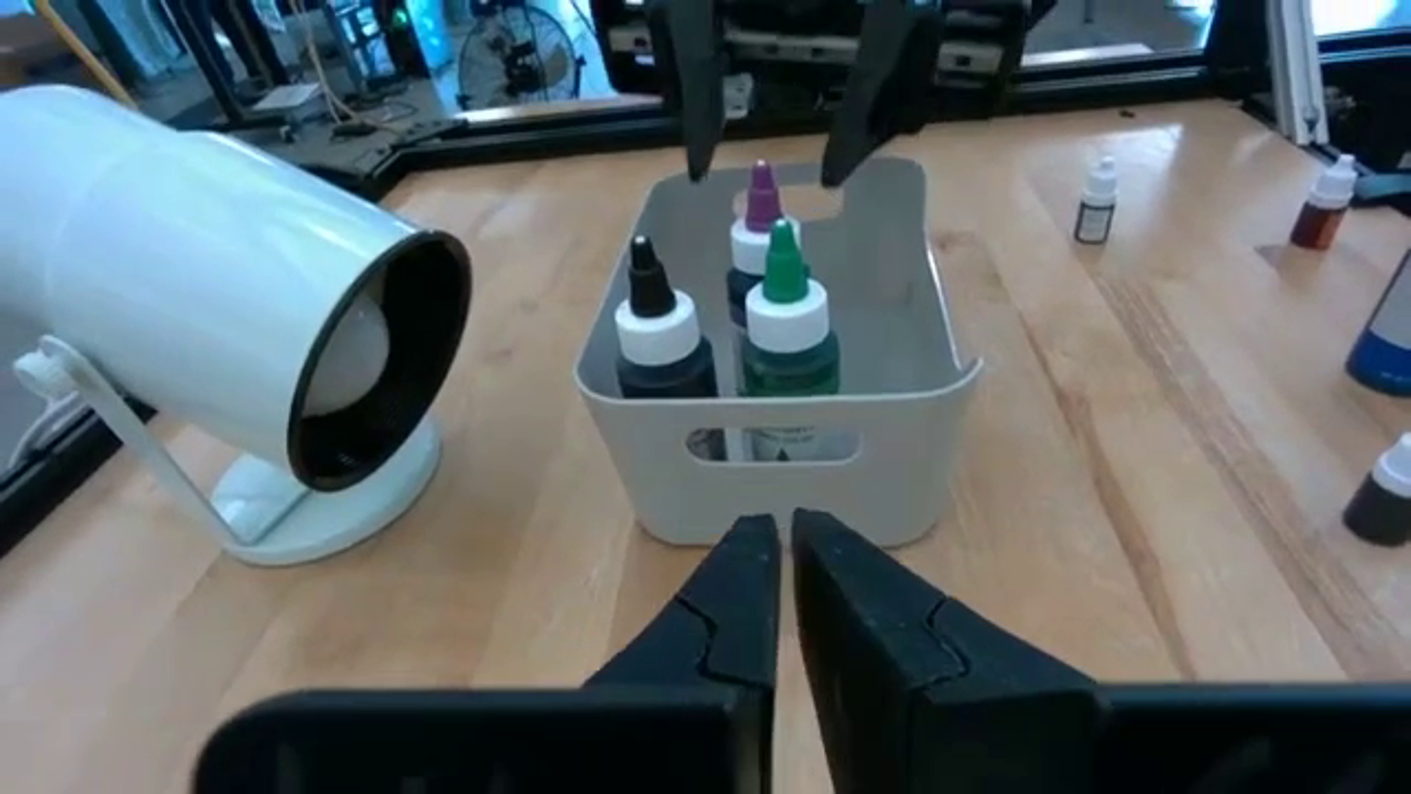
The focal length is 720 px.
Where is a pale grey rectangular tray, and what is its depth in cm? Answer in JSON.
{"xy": [770, 420], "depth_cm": 21.9}
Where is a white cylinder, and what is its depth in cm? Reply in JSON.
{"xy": [210, 287], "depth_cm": 21.6}
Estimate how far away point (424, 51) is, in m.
3.512
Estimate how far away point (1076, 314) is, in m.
0.363
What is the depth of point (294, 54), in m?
3.663
